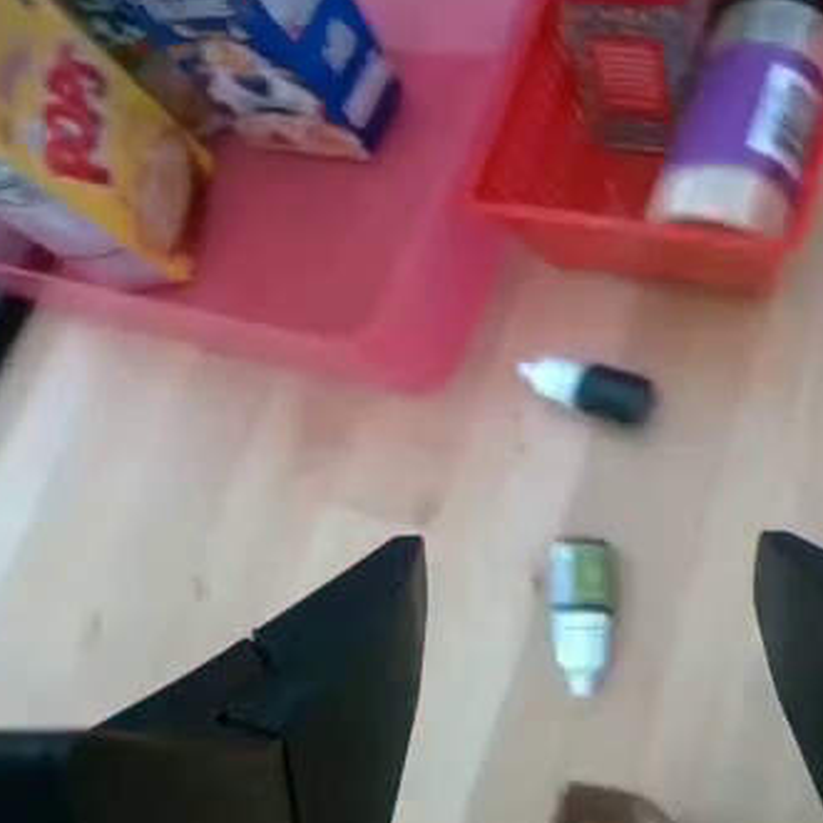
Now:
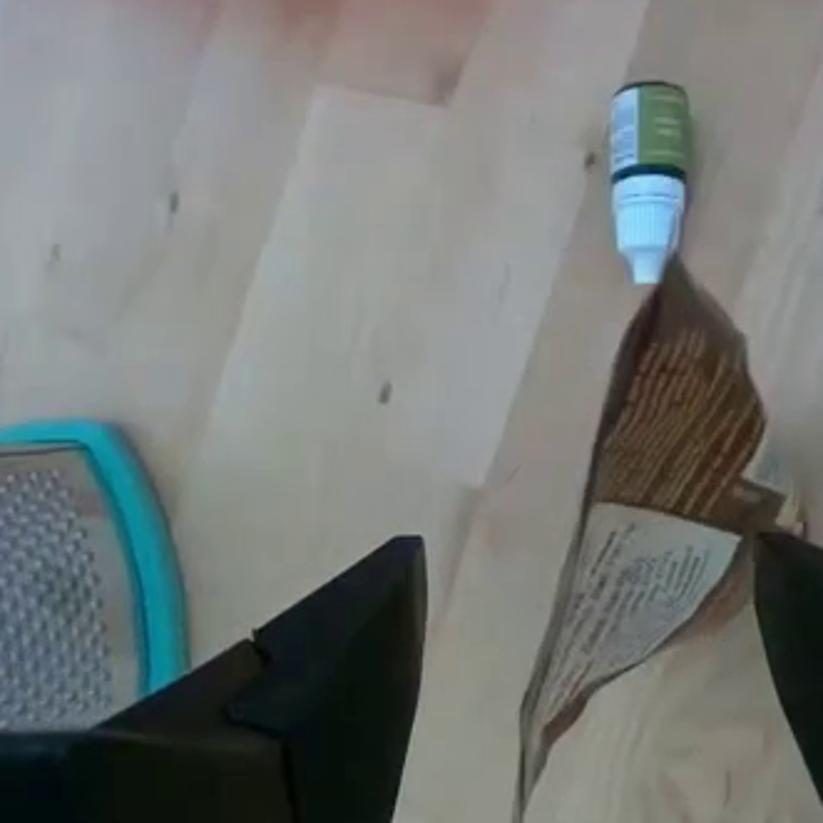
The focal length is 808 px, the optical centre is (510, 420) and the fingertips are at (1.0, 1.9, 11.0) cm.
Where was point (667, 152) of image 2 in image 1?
[596, 595]
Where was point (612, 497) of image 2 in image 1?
out of view
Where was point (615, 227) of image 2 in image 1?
[555, 649]
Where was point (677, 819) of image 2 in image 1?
out of view
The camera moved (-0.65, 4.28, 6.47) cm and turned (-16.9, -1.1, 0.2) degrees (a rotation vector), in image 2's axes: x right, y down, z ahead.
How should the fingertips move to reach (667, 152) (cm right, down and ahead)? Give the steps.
In image 1: (596, 595)
Lens distortion: small
With the camera's turn undone = (596, 595) rotated by (16.9, 1.1, -0.2) degrees = (610, 354)
Shift in y = 354 - 152 = 202 px
Pixels from centre = 354 - 420 = -66 px
Depth = (focal length × move down - pixels from centre × move ahead) / shift = (808 × 4.28 - (-66) × 6.47) / 202 = (3458.24 - (-427.02)) / 202 = 3885.26 / 202 = 19.2 cm
Right of the camera = (x - centre x) × depth / focal length = (667 - 510) × 19.2 / 808 = 3.7 cm
Down from the camera = (y - centre y) × depth / focal length = (152 - 420) × 19.2 / 808 = -6.4 cm
From the fingertips = (right, down, depth) - fingertips = (3.7, -6.4, 19.2) - (1.0, 1.9, 11.0) = (2.7, -8.3, 8.2) cm
Between the fingers? no
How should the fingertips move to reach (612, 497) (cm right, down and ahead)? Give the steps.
In image 1: out of view, so can't triangulate
Depth ≈ 11.5 cm
Right of the camera = (x - centre x) × depth / focal length = (612 - 510) × 11.5 / 808 = 1.5 cm
Down from the camera = (y - centre y) × depth / focal length = (497 - 420) × 11.5 / 808 = 1.1 cm
From the fingertips = (right, down, depth) - fingertips = (1.5, 1.1, 11.5) - (1.0, 1.9, 11.0) = (0.5, -0.8, 0.5) cm
Between the fingers? maybe
